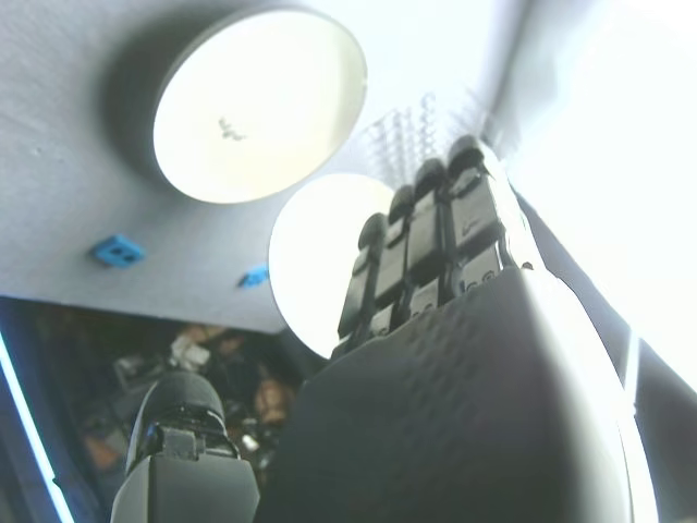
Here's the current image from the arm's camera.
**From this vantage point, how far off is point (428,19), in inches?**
13.3 inches

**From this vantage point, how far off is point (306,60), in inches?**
11.4 inches

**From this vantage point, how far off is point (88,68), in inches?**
7.9 inches

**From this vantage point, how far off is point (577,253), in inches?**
26.2 inches

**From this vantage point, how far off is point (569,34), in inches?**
16.0 inches

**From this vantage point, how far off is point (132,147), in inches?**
10.3 inches

